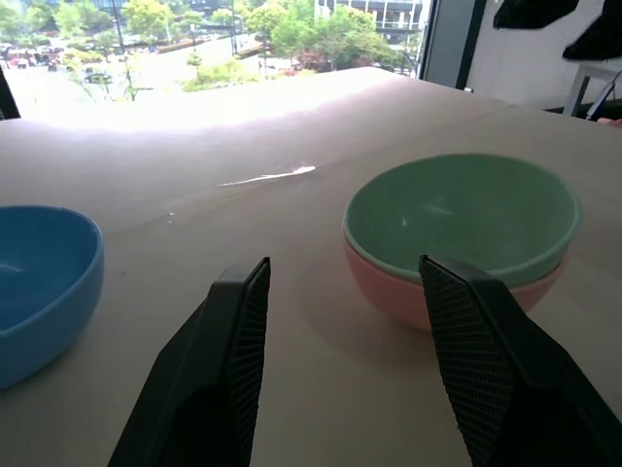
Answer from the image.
A string stretched from the spot at x=561, y=216 to the spot at x=302, y=315 would measure 0.158 m.
A string stretched from the spot at x=205, y=265 to the spot at x=117, y=222 would measure 0.110 m.
A string stretched from the spot at x=264, y=120 to the spot at x=455, y=121 would measure 0.301 m.
The depth of the spot at x=117, y=222 is 0.340 m.
